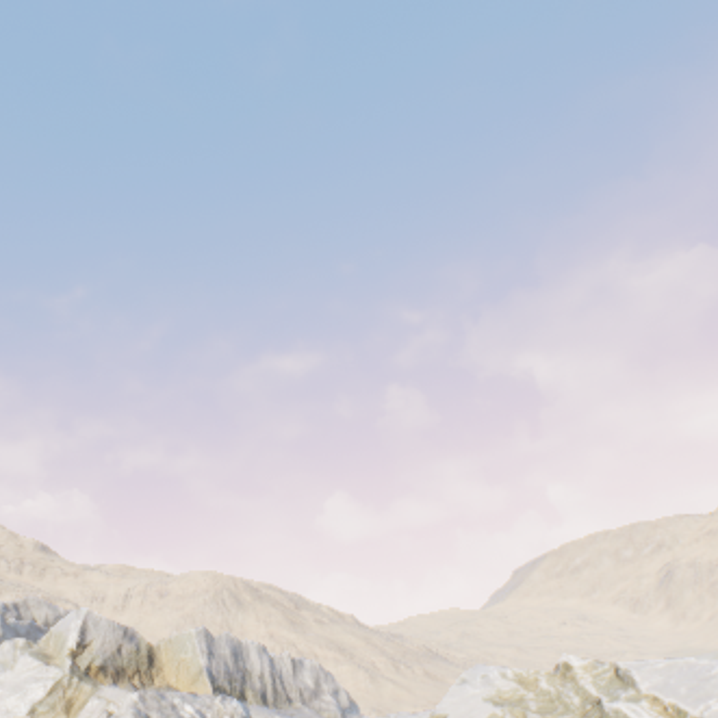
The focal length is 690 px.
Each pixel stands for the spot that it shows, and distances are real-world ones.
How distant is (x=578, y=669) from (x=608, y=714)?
374 centimetres

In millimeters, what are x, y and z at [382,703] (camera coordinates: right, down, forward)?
(1414, 32606, 67400)

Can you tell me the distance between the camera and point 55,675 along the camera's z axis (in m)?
32.0

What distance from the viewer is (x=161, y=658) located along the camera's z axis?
3696cm

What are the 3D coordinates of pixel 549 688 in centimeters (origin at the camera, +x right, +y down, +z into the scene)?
(605, 1117, 2527)

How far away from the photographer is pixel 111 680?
34.1 meters

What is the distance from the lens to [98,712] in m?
30.2

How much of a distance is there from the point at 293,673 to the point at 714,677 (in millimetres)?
27826

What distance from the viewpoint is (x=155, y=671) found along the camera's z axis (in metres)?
36.2

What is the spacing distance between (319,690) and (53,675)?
17.4m

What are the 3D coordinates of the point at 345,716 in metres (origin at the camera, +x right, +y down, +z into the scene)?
(-1.20, 20.26, 39.94)

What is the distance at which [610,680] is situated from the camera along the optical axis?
2344 cm

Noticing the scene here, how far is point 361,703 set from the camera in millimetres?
66996

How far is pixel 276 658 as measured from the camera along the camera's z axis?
1653 inches

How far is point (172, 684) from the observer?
36.1m
